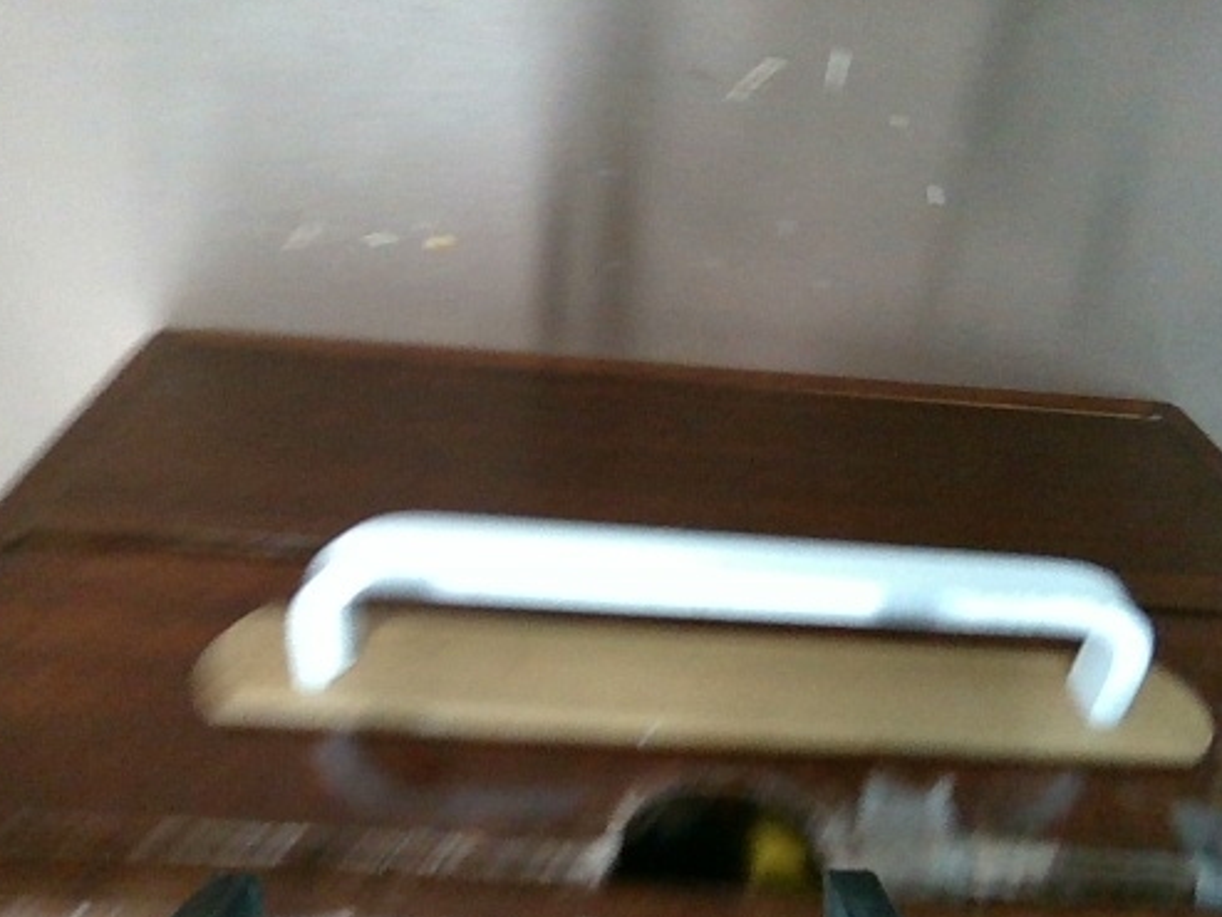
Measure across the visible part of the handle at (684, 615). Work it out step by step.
Physical span ≈ 15.9 cm
Edge pixels: (294, 598), (1151, 636)
Span in pixels = √((1151 − 294)² + (636 − 598)²) = 858 px
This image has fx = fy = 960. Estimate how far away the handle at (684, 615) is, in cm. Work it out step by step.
Distance from the camera = focal length × physical span / span in pixels = 960 × 15.9 / 858 = 17.8 cm
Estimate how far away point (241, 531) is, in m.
0.222
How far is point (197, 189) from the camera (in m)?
0.285
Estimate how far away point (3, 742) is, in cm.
17.0
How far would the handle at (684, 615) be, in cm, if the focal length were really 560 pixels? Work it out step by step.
Distance from the camera = focal length × physical span / span in pixels = 560 × 15.9 / 858 = 10.4 cm
